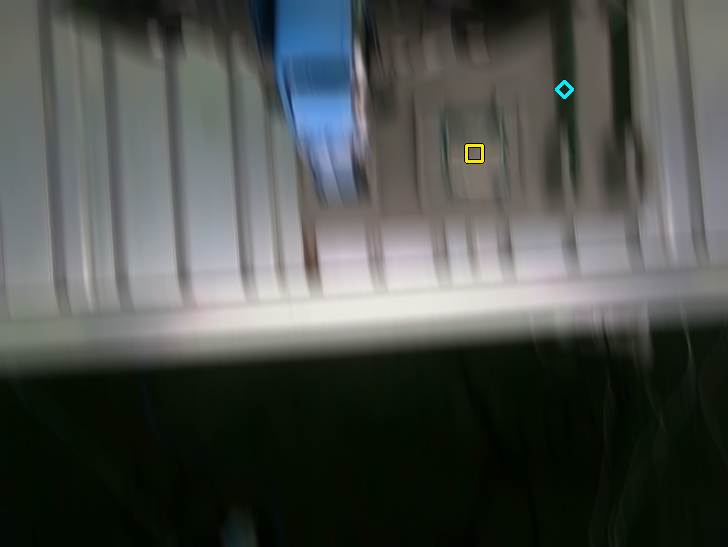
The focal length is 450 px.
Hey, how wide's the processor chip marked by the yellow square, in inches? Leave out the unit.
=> 1.4
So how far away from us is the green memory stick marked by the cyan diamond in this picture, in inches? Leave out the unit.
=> 10.1
